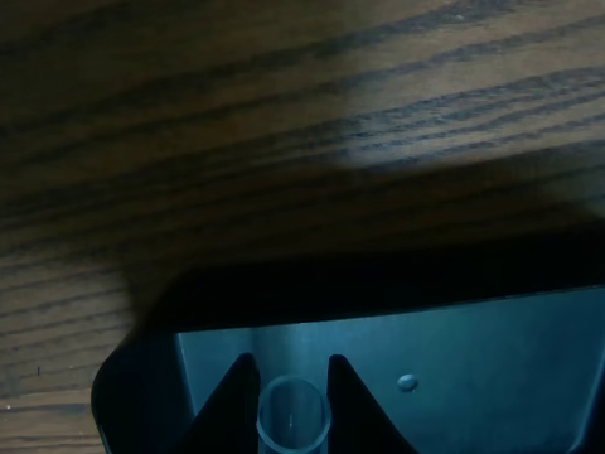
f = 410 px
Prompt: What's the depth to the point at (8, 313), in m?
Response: 0.129 meters

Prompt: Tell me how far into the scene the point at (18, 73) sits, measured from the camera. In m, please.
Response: 0.104 meters

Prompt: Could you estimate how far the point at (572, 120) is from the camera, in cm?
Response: 12.7 centimeters

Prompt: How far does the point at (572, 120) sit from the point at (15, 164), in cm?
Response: 16.6 centimeters

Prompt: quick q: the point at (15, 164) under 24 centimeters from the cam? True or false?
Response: True

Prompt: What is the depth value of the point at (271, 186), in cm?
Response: 12.3 centimeters

